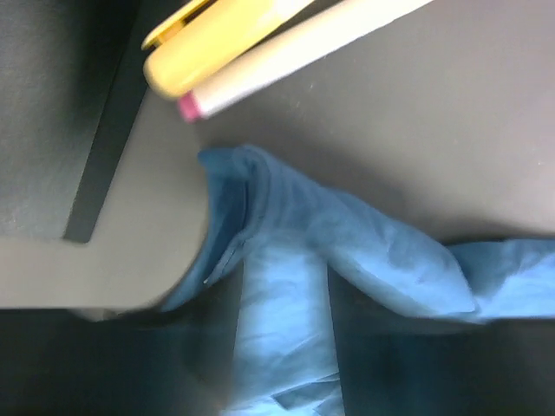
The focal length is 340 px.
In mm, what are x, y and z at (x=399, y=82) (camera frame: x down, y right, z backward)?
(-51, 48, -136)

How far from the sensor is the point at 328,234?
0.139 metres

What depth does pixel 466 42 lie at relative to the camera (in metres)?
0.130

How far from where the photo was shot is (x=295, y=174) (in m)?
0.140

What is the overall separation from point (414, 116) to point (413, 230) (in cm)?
5.3

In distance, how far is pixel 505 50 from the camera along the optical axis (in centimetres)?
13.6

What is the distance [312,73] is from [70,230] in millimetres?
125

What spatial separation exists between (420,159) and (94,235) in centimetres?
16.1

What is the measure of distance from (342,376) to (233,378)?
0.106 ft

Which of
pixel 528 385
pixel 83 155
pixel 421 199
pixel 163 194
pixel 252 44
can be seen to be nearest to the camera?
pixel 528 385

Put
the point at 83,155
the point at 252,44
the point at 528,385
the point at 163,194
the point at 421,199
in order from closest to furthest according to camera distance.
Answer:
1. the point at 528,385
2. the point at 252,44
3. the point at 83,155
4. the point at 163,194
5. the point at 421,199

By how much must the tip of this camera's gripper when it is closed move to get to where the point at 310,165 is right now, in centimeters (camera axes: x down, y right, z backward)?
(-3.9, 1.2, -0.6)

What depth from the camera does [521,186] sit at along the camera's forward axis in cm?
19.9

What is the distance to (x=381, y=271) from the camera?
14.8 cm

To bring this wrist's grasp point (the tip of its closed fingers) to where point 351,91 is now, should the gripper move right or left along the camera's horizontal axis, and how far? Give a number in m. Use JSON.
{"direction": "right", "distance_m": 0.027}

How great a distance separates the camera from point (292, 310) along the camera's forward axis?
0.687 feet

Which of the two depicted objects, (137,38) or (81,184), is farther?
(81,184)

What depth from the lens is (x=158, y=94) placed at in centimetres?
12.0

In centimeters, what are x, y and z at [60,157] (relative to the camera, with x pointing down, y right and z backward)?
(-1.9, -8.3, -12.6)

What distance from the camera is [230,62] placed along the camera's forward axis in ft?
0.357

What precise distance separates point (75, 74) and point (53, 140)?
0.091 feet

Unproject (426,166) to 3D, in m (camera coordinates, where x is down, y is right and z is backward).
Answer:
(-0.021, 0.073, -0.171)

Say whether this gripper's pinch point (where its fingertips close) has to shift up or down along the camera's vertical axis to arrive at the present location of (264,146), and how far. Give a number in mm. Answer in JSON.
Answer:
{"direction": "up", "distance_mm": 46}

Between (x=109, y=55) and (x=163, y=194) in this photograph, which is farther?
(x=163, y=194)

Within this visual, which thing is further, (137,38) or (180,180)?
(180,180)

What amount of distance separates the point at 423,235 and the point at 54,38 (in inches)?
6.50

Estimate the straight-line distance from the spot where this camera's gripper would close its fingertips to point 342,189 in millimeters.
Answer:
46
